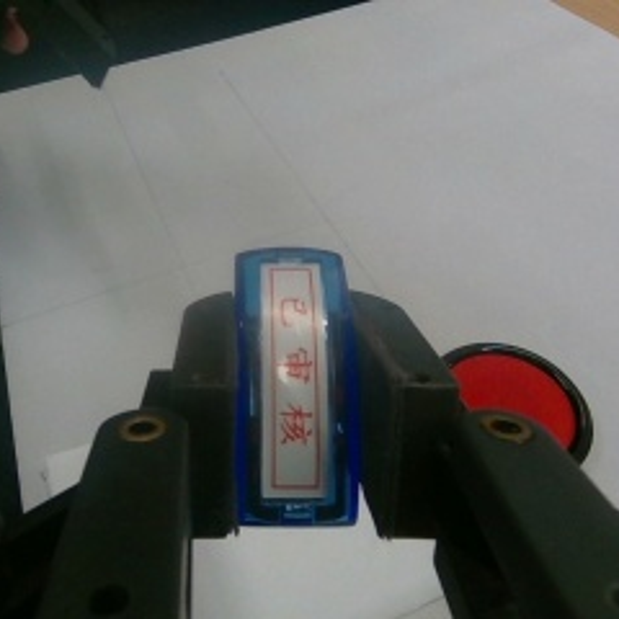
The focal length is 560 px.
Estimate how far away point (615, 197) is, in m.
0.333
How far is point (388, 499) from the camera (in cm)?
7.9
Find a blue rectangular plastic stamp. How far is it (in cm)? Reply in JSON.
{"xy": [297, 375], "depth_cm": 9.1}
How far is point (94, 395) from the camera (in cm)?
27.8
